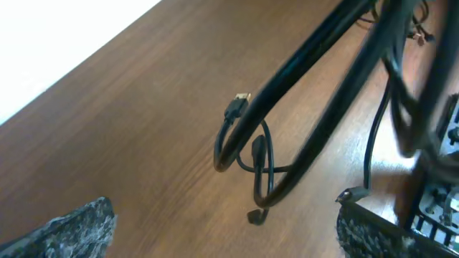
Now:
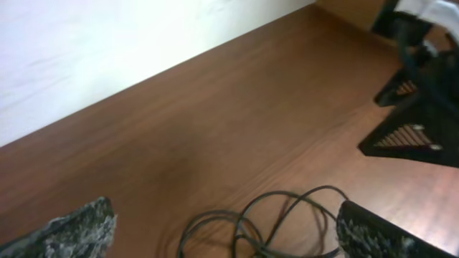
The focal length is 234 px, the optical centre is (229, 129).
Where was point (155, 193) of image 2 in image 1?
[130, 161]
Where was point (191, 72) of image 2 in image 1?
[139, 34]
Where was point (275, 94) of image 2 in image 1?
[230, 36]
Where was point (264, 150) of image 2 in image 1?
[229, 94]
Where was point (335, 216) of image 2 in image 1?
[308, 139]
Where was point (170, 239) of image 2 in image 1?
[155, 198]
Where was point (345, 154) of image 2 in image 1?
[310, 79]
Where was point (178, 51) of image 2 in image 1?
[118, 14]
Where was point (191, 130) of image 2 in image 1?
[153, 92]
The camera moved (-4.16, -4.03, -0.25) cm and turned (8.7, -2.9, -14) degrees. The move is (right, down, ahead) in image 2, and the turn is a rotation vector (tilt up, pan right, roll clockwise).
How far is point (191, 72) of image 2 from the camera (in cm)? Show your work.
Same point in image 1: (139, 34)
Lens distortion: small
Without the rotation = (139, 34) rotated by (-8.7, 2.9, 14) degrees = (176, 58)
Parallax in x = 176 - 191 = -15 px
Pixels from centre = 176 - 229 = -53 px
Depth = (focal length × move right - pixels from centre × move ahead) / parallax = (234 × (-4.16) - (-53) × (-0.25)) / (-15) = (-973.44 - 13.25) / (-15) = -986.69 / (-15) = 65.8 cm
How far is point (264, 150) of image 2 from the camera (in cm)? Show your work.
Same point in image 1: (229, 94)
Lens distortion: small
Without the rotation = (229, 94) rotated by (-8.7, 2.9, 14) degrees = (245, 132)
Parallax in x = 245 - 264 = -19 px
Pixels from centre = 245 - 229 = 16 px
Depth = (focal length × move right - pixels from centre × move ahead) / parallax = (234 × (-4.16) - 16 × (-0.25)) / (-19) = (-973.44 - (-4)) / (-19) = -969.44 / (-19) = 51.0 cm
